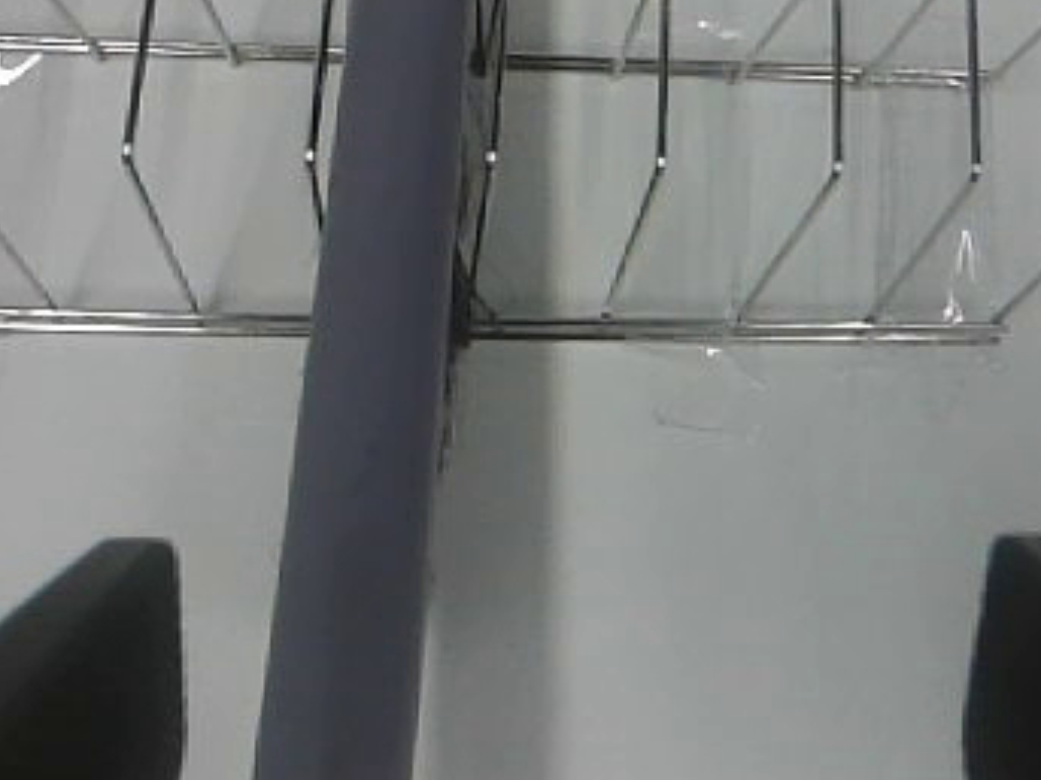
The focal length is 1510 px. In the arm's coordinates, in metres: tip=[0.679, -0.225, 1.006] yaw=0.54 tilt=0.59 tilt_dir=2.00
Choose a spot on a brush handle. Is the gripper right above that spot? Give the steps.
Brush handle: pixel (380, 429)
Spot straight below the gripper: (469, 609)
Error right in the image ~ -0.021 m
Error up in the image ~ 0.033 m
Image right, in the arm's axes = (cos(yaw), sin(yaw)) = (cos(0.54), sin(0.54)) = (0.858, 0.514)
Image up, in the arm's axes = (-sin(yaw), cos(yaw)) = (-0.514, 0.858)
Move = error right * image right + error up * image up = -0.021 * (0.858, 0.514) + 0.033 * (-0.514, 0.858) = (-0.035, 0.018) m
New position = tip + move = (0.679, -0.225) + (-0.035, 0.018) = (0.644, -0.207) m
Length of the move = sqrt((-0.035)**2 + 0.018**2) = 0.039 m
Lined up (within 0.02 m)? 0.039 >= 0.02, so no
